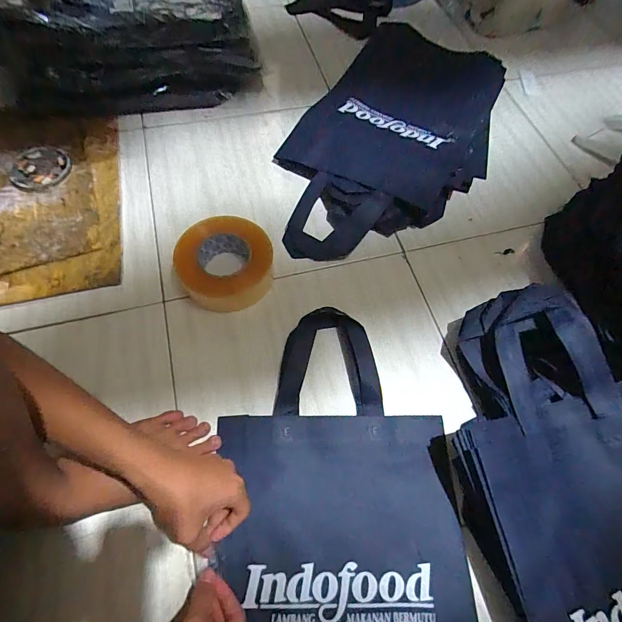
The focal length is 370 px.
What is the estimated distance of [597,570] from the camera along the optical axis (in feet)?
1.330

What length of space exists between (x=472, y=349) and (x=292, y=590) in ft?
1.215

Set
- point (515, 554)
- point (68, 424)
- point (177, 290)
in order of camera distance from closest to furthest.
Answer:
point (68, 424), point (515, 554), point (177, 290)

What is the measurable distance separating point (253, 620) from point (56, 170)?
0.750 meters

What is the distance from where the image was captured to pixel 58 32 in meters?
0.625

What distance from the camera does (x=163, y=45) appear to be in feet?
2.222

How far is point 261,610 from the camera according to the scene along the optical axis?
1.333ft

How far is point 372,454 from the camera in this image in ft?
1.576

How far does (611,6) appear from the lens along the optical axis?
129.4cm

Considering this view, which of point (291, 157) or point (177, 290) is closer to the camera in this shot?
point (177, 290)

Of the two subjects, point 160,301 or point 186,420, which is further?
point 160,301

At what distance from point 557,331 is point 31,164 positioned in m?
0.884

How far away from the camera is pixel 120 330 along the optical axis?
0.552 m

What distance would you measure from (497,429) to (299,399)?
251 mm

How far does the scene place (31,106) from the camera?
806 millimetres

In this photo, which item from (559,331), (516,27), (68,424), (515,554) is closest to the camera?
(68,424)

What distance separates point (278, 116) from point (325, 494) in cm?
70.7

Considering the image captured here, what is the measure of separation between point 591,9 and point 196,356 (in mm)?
1769

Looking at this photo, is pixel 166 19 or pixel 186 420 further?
pixel 166 19

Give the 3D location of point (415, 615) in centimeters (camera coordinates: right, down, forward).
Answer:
(11.6, 33.8, 41.1)

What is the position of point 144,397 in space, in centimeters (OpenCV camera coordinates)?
(-23.0, 12.0, 51.2)

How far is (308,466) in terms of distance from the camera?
1.552 feet

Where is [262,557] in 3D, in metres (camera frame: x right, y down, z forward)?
(-0.056, 0.285, 0.429)
